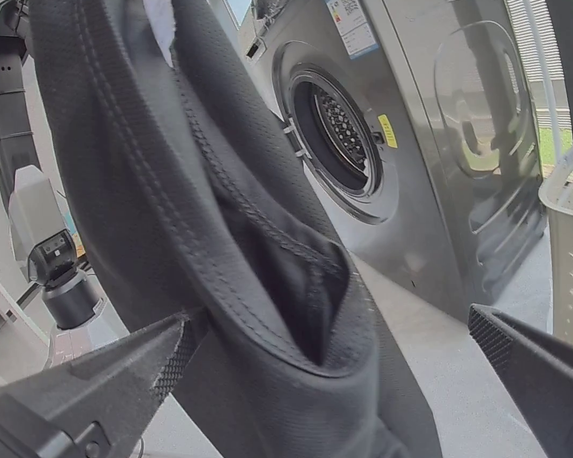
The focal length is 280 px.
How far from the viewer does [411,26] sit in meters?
0.29

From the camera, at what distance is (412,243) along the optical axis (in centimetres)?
55.4

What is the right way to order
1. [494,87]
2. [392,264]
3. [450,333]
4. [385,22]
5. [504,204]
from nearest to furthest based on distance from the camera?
[385,22] < [494,87] < [504,204] < [450,333] < [392,264]

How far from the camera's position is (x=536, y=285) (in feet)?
1.67

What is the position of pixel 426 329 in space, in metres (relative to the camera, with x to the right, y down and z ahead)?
(0.331, 0.263, 0.629)

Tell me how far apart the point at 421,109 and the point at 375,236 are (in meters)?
0.43

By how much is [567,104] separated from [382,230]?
0.52m

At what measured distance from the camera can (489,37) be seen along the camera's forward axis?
0.33 meters

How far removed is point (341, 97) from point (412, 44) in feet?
0.58

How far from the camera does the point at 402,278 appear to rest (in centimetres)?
72.2

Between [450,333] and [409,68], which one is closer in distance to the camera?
[409,68]

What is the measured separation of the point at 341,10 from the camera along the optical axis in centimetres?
30.3

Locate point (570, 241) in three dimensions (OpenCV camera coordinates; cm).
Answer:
(36.2, 3.7, 25.1)

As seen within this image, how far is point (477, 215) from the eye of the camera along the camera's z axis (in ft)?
1.42

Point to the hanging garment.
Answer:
(231, 212)

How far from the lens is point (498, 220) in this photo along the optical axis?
465mm

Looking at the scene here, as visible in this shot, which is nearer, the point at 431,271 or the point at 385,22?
the point at 385,22

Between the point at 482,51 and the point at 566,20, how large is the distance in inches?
8.11
